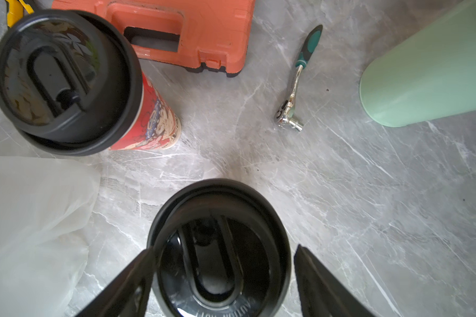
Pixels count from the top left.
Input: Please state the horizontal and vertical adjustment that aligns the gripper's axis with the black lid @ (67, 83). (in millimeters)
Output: Left 88 mm, up 78 mm
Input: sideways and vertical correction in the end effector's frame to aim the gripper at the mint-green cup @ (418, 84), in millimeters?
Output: Right 218 mm, up 68 mm
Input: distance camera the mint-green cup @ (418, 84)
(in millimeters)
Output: Around 198 mm
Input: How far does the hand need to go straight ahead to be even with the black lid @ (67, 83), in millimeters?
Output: Around 45 mm
